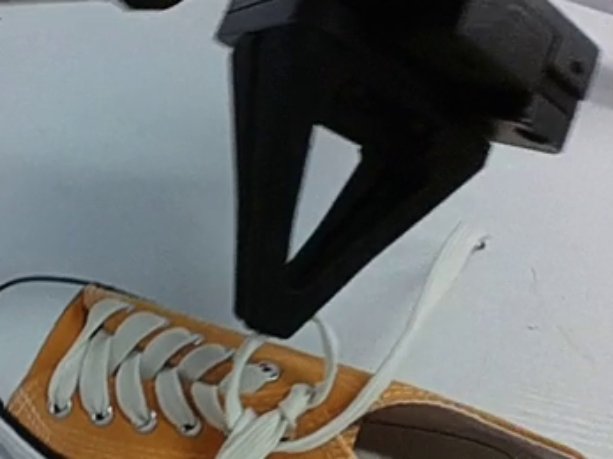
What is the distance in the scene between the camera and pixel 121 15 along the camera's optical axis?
0.47m

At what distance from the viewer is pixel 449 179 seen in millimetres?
158

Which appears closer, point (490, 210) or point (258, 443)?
point (258, 443)

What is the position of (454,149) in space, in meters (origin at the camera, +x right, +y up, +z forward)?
(0.039, 0.021, 0.154)

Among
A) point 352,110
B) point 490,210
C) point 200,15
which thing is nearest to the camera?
point 352,110

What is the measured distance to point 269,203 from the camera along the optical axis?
0.15m

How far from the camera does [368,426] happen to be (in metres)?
0.23

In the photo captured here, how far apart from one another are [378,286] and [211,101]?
179 millimetres

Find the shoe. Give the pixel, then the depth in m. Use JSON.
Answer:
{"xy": [172, 440], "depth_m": 0.196}

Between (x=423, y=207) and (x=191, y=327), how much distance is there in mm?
104

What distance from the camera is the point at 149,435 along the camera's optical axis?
197mm

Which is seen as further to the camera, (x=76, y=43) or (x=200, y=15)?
(x=200, y=15)

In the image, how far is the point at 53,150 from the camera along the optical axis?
353 millimetres

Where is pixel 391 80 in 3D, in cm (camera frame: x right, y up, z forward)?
(2.1, 3.5, 14.0)

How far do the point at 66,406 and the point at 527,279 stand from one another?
0.23 metres

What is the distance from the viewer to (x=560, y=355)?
27.8 centimetres

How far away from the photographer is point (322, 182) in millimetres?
347
